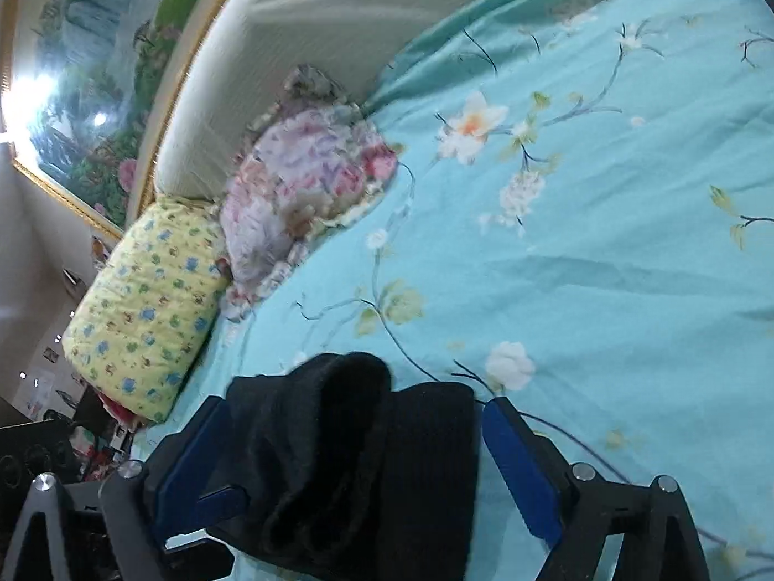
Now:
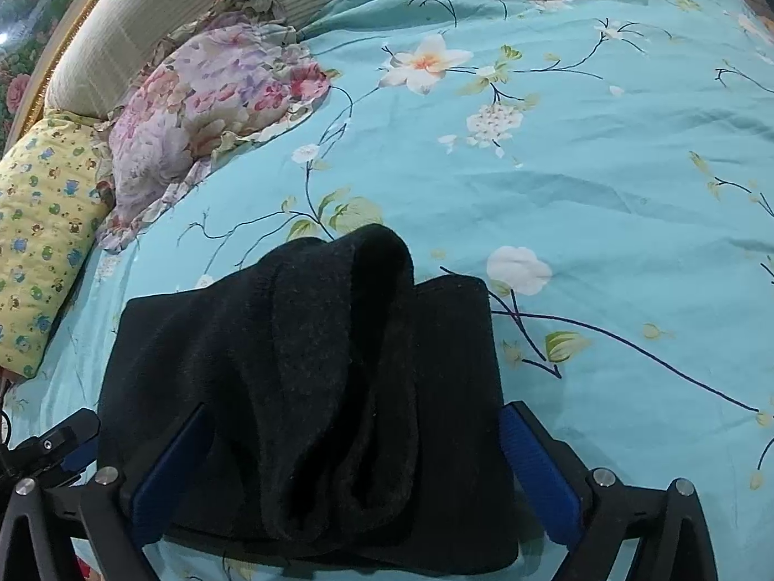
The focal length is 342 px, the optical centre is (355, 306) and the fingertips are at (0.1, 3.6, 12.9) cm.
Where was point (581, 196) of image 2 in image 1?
[582, 278]
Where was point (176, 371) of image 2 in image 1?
[245, 444]
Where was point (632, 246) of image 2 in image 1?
[619, 337]
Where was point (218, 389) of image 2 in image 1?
[261, 458]
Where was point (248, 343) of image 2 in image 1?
[273, 433]
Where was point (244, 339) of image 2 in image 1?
[271, 430]
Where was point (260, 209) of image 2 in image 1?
[341, 295]
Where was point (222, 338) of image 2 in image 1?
[263, 427]
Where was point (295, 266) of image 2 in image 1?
[299, 385]
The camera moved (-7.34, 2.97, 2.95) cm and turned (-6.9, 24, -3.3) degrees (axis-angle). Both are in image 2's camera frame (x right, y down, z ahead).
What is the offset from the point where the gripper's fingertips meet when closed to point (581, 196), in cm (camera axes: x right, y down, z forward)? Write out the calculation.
Match in image 1: (582, 278)
Lens distortion: too large to triangulate
Depth by eye ≈ 14.6 cm
Right of the camera ≈ 12.0 cm
Down from the camera ≈ -5.8 cm
From the fingertips = (right, down, depth) - fingertips = (12.0, -5.8, 14.6) - (0.1, 3.6, 12.9) = (11.9, -9.4, 1.7) cm
Would closing now pinch that exact spot? no
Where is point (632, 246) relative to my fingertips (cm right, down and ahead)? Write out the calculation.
Match in image 1: (619, 337)
Lens distortion: too large to triangulate
Depth by eye ≈ 12.0 cm
Right of the camera ≈ 13.1 cm
Down from the camera ≈ -2.8 cm
From the fingertips = (right, down, depth) - fingertips = (13.1, -2.8, 12.0) - (0.1, 3.6, 12.9) = (13.0, -6.4, -0.9) cm
Would closing now pinch that exact spot? no
